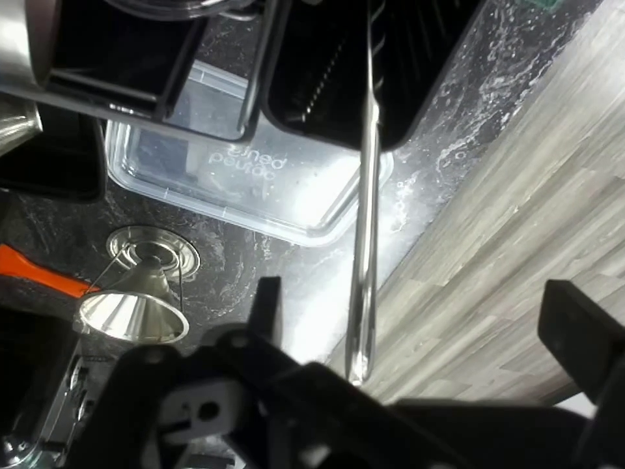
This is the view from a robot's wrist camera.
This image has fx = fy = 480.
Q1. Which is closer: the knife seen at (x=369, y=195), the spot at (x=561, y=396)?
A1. Closer: the knife seen at (x=369, y=195)

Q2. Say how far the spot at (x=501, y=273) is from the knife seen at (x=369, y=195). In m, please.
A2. roughly 2.040 meters

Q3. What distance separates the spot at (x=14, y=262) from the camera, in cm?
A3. I'd estimate 56.4 centimeters.

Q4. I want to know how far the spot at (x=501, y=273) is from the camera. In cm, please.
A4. I'd estimate 205.6 centimeters.

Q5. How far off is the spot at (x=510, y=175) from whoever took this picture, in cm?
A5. The spot at (x=510, y=175) sits about 158.8 centimeters away.

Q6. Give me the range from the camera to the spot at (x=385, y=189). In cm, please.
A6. 43.5 centimeters, roughly.

